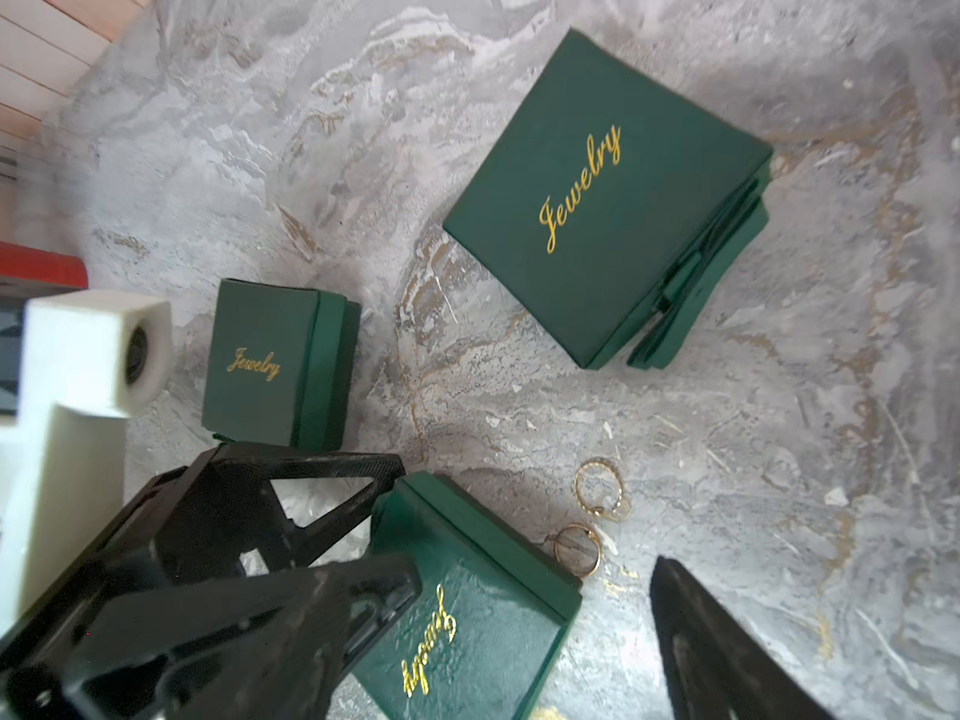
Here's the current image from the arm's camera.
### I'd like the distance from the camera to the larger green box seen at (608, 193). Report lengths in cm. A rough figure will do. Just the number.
14

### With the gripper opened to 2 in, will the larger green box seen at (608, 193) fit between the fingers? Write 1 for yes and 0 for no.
0

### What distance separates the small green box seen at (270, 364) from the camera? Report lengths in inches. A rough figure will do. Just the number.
9

